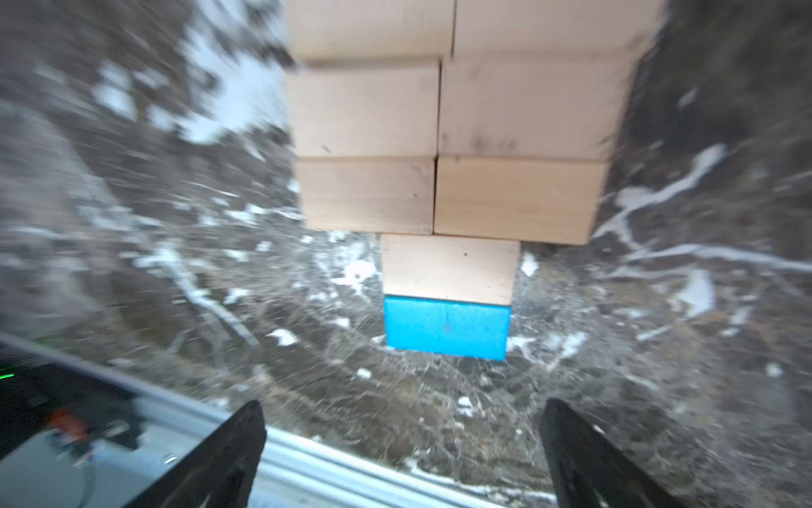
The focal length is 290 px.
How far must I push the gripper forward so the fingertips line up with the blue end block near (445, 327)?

0.046 metres ahead.

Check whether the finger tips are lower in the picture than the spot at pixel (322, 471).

No.

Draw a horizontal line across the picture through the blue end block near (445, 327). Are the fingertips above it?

No.

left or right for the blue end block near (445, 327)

Looks like right.

